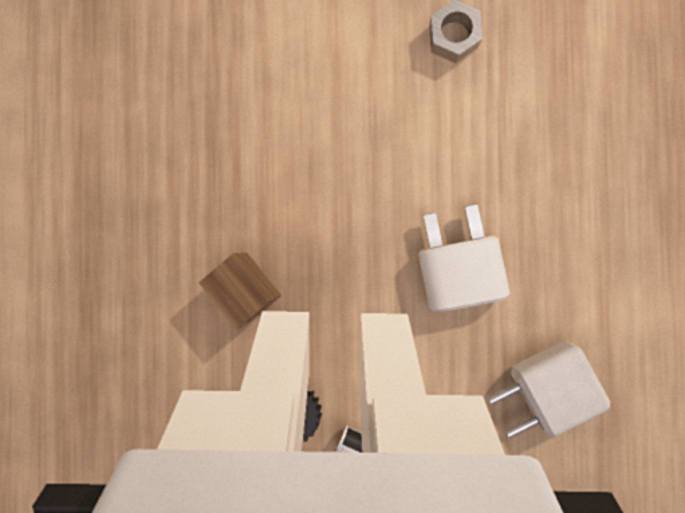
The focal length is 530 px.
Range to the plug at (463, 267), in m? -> I'd estimate 0.267 m.
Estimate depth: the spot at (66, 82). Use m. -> 0.303 m.
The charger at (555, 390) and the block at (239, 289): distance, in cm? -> Close to 16.5 cm.
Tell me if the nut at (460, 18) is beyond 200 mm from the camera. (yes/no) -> Yes
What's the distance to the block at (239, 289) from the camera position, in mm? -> Roughly 269 mm.
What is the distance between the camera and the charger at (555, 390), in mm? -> Somewhere near 265 mm.
